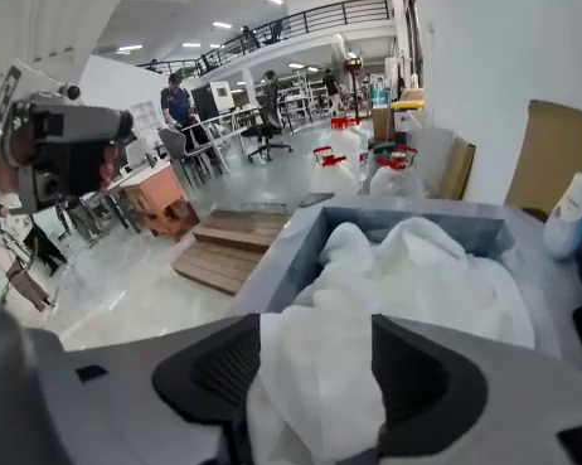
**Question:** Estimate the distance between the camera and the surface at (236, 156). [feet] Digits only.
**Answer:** 10.7

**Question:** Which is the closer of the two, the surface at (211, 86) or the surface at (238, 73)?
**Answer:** surface at (211, 86)

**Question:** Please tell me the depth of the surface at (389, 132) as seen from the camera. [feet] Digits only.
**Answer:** 6.0

